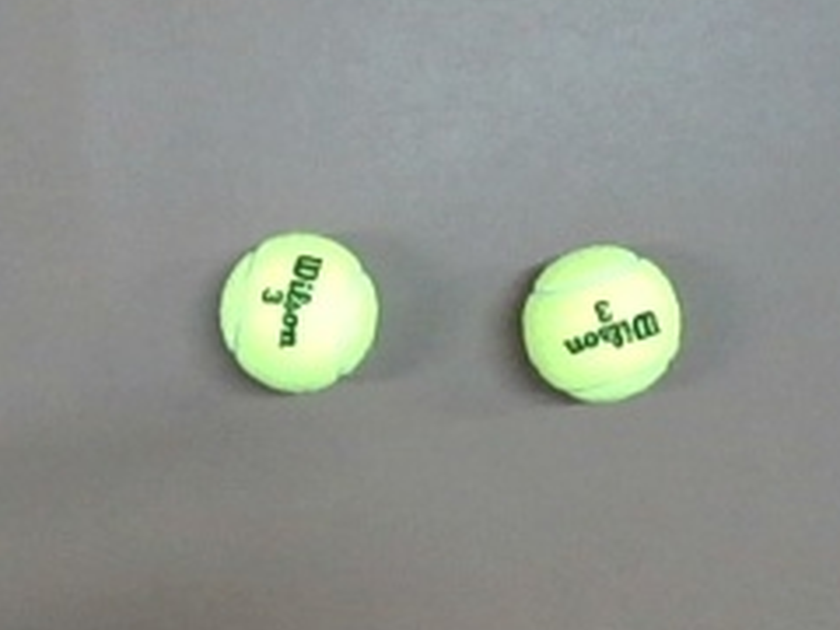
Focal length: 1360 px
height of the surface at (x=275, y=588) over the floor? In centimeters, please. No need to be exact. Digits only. 0
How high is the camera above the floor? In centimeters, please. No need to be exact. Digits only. 63
